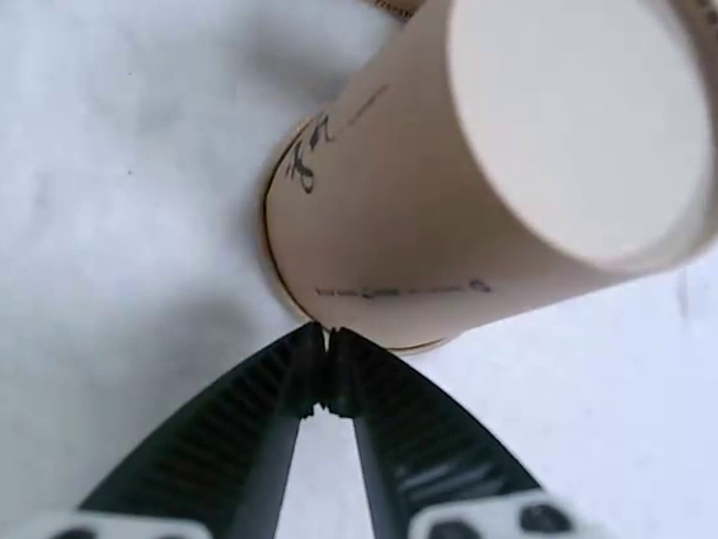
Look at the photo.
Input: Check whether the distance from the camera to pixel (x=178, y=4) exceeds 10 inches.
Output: no
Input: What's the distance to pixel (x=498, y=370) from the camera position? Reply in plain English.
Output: Roughly 6.6 inches from the viewpoint.
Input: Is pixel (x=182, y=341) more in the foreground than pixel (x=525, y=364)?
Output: yes
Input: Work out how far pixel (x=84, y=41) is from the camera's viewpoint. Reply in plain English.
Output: It's 6.1 inches away.
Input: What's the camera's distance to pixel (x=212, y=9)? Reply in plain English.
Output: About 6.6 inches.
